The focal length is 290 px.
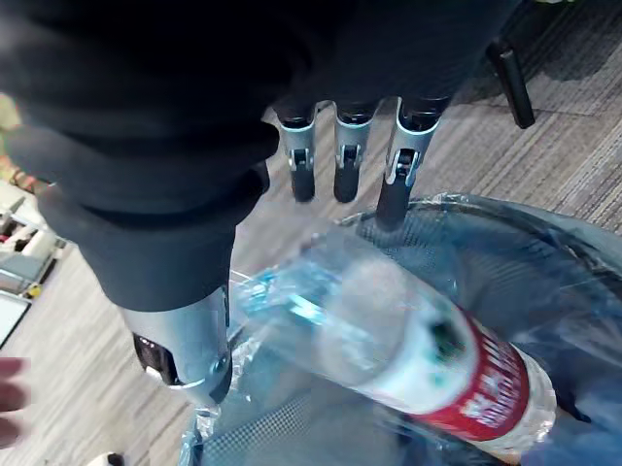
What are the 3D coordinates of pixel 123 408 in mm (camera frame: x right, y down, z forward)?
(-498, 463, 815)

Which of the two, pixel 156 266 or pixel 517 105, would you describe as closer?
pixel 156 266

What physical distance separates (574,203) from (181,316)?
42.9cm

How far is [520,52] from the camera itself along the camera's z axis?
49.9 cm

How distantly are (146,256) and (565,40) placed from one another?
67.5 centimetres

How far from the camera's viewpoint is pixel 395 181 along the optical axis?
0.158 m

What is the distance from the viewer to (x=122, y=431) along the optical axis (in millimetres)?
762

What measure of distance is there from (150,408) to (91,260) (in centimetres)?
86.1

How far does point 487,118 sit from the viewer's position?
473mm

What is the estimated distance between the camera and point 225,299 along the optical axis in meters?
0.107

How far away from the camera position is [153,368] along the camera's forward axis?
0.104 metres

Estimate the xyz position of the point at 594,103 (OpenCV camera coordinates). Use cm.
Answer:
(38.0, -18.1, 37.3)

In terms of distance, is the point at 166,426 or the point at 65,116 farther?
the point at 166,426

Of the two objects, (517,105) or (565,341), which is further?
(517,105)

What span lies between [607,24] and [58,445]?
1.681 meters

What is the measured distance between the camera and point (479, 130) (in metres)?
0.471

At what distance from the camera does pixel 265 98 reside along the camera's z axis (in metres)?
0.054
